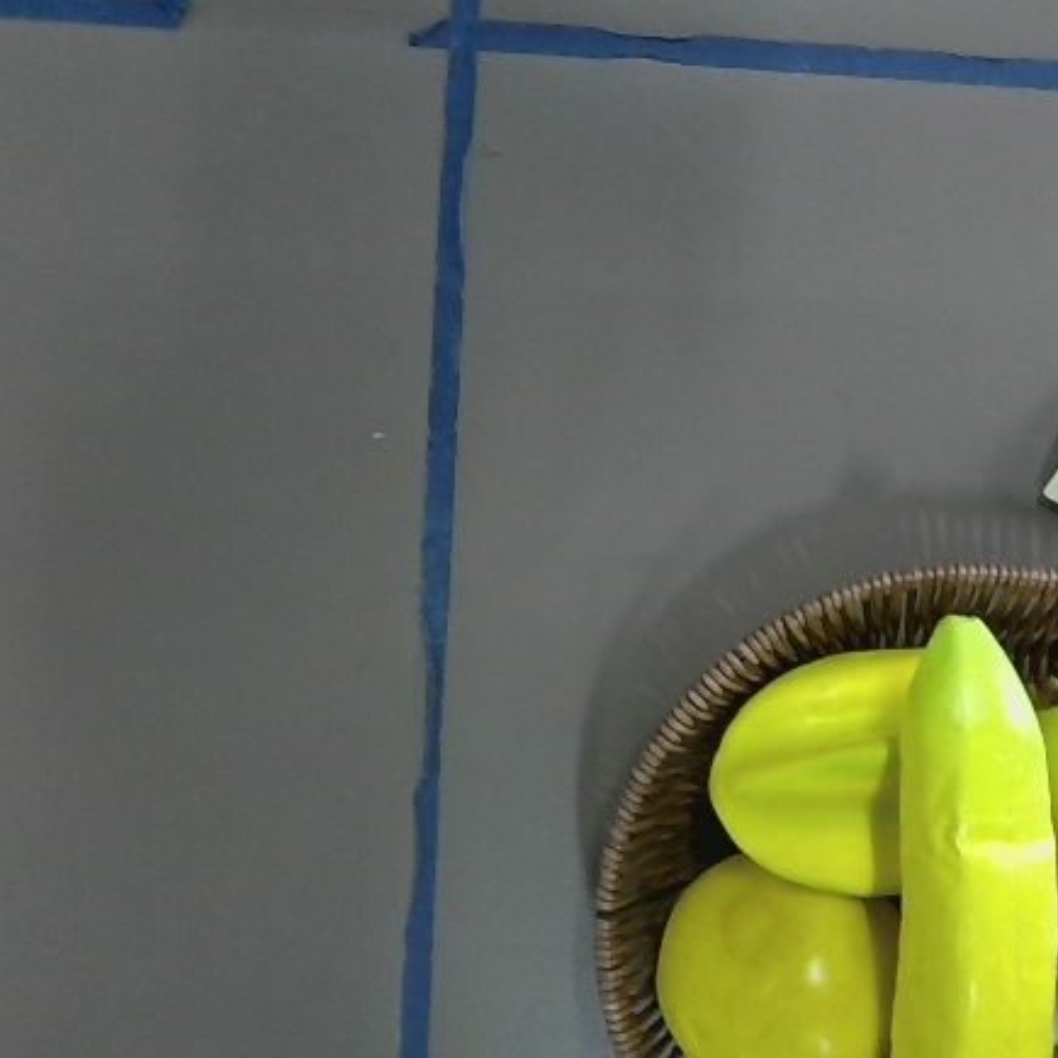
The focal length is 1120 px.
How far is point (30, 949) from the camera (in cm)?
38.3
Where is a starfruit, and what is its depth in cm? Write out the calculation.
Pixel: (803, 772)
Edge pixels: (798, 881), (822, 661)
Apparent size = √((822 − 798)² + (881 − 661)²) = 221 px
Physical size ≈ 6.5 cm
Depth = focal length × physical size / apparent size = 1120 × 6.5 / 221 = 32.9 cm
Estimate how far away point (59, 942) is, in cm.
38.4
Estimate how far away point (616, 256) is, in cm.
37.4
